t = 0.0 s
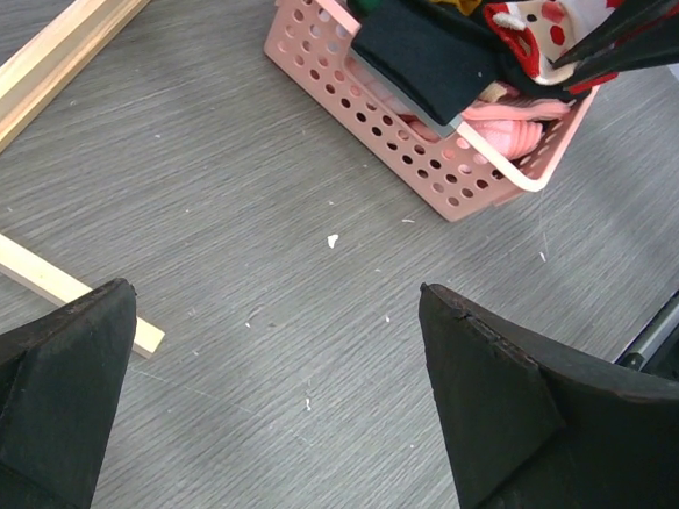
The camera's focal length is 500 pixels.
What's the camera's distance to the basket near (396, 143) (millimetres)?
346
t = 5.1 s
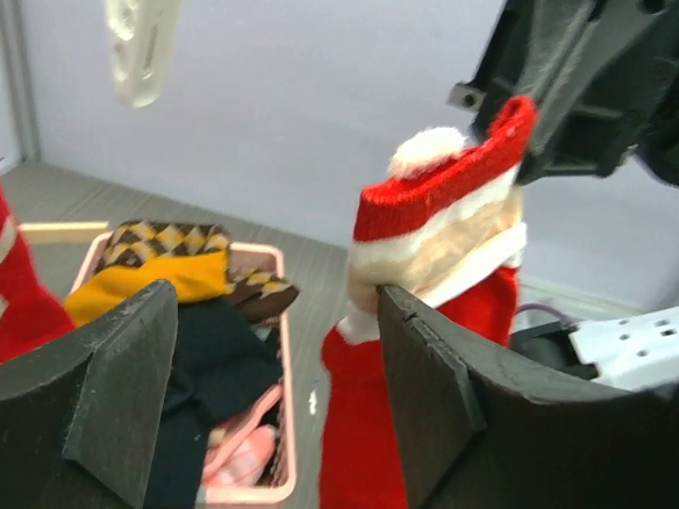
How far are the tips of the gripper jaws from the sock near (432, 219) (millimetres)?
50
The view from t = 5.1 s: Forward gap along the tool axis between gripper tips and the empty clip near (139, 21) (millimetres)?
71
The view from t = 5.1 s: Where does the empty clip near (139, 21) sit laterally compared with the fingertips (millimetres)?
left by 43
